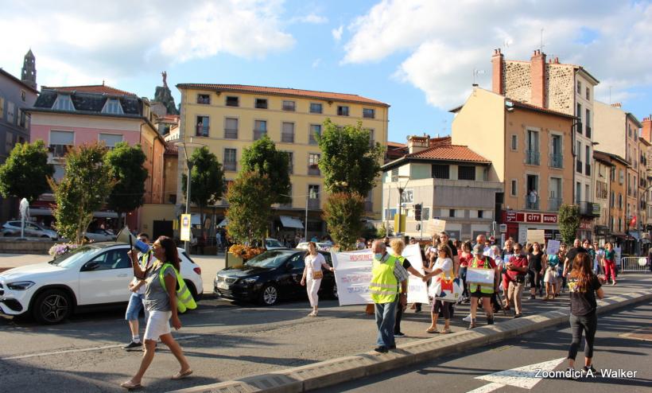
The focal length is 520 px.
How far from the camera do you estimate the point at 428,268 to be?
38.0 feet

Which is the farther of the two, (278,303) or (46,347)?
(278,303)

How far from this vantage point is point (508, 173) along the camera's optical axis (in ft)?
126

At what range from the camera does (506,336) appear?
9523 mm

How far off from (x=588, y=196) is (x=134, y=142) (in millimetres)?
40735

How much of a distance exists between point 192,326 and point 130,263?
2.02m

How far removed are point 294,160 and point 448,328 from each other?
43.1 m

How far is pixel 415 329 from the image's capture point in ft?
32.8

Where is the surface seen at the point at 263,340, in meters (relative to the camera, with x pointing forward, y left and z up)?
(8.72, 1.04, -2.38)

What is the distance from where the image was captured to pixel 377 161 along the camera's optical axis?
3622 centimetres

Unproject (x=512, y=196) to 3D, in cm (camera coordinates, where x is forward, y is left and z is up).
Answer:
(3856, -1370, -3)

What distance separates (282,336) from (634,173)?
6152 cm

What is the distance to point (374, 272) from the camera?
7715 millimetres

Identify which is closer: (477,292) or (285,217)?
(477,292)

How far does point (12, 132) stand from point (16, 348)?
160ft

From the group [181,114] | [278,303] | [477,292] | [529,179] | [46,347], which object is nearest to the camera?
[46,347]

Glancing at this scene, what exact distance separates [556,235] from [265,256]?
32.0 m

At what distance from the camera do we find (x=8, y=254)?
2528 centimetres

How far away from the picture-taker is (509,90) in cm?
4550

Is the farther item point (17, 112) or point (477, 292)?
point (17, 112)

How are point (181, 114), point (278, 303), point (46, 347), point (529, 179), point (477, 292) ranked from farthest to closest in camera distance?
point (181, 114)
point (529, 179)
point (278, 303)
point (477, 292)
point (46, 347)

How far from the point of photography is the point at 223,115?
50.6 m

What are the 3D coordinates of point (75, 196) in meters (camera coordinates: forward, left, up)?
(17.53, 8.38, -0.01)
